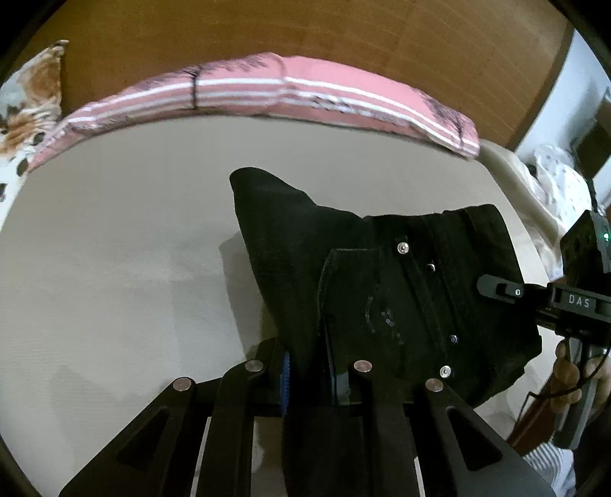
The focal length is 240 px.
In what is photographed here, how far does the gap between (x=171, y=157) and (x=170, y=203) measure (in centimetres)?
8.7

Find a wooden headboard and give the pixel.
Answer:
[305, 30]

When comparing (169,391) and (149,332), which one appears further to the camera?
(149,332)

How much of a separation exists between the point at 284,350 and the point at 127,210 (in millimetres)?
232

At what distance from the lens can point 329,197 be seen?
268 millimetres

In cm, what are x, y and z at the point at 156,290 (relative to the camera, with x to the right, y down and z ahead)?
(-12.7, 2.8, 17.0)

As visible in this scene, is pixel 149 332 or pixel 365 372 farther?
pixel 149 332

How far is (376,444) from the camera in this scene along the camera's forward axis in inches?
1.81

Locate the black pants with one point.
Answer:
(382, 267)

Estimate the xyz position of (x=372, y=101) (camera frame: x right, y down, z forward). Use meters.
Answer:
(0.117, -0.278, 0.339)

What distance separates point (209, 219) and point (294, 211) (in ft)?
0.39

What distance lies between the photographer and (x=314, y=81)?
0.30 meters

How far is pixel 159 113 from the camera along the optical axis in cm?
27.5

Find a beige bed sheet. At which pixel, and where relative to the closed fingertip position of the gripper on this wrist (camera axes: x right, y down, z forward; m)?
(114, 267), offset (-0.181, -0.026, 0.037)

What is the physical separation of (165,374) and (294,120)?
39.4 centimetres

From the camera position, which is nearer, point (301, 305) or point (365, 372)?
point (365, 372)

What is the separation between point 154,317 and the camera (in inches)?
6.28

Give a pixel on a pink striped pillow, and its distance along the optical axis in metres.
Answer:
[267, 91], 0.296 metres

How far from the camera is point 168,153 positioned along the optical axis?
254 mm

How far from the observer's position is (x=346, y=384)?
0.241 feet

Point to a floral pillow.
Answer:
(27, 114)

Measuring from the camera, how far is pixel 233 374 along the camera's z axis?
0.08 meters
